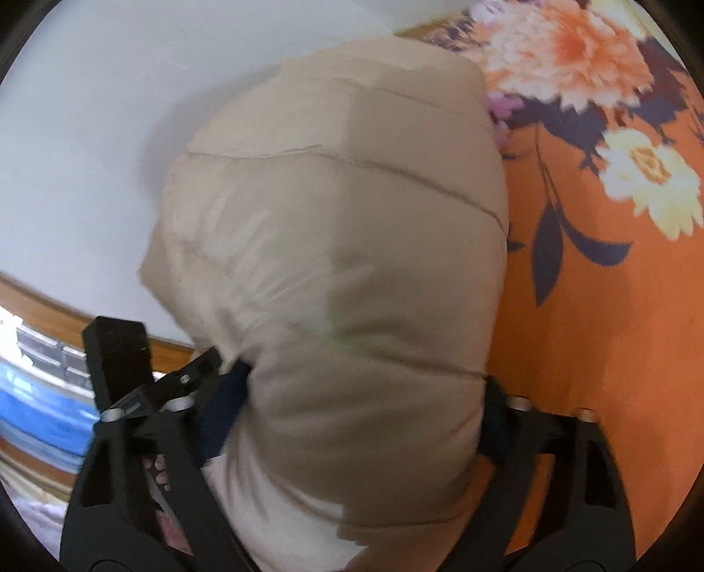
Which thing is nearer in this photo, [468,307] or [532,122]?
[468,307]

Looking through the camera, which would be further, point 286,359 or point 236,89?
point 236,89

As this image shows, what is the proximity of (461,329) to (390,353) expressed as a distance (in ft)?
0.083

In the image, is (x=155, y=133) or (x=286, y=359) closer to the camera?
(x=286, y=359)

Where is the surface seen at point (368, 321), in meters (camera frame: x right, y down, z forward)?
(0.007, 0.010, 0.082)

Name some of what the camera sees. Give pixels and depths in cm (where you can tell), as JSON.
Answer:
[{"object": "jacket", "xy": [342, 198], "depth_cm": 9.1}, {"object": "orange flowered sheet", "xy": [594, 330]}]

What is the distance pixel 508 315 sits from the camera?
104 mm

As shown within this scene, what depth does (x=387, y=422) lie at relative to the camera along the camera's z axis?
7.3 centimetres

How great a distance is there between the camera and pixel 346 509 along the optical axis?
6.2cm

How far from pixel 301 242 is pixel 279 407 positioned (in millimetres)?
59

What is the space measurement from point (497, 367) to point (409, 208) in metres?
0.078

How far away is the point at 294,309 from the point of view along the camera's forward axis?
9.2 cm

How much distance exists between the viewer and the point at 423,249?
0.278 feet

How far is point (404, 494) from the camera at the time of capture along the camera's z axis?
2.50 inches

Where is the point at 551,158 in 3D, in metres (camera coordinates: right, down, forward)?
(0.105, -0.067, 0.095)

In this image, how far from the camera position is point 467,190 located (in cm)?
9.1

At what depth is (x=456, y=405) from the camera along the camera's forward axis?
7.5cm

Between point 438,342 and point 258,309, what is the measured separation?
0.067m
